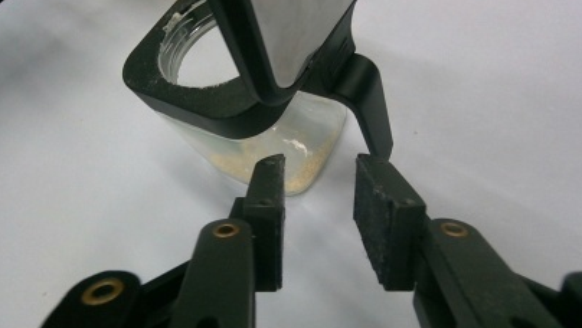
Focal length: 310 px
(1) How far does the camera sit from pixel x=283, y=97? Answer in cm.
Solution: 8.0
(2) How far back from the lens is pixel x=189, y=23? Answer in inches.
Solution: 5.6
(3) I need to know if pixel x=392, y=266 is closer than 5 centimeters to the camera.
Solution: no
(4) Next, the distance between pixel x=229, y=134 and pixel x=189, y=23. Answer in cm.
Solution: 6.8
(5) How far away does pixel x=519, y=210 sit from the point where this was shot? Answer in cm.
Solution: 13.9
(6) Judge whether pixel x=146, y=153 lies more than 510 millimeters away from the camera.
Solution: no
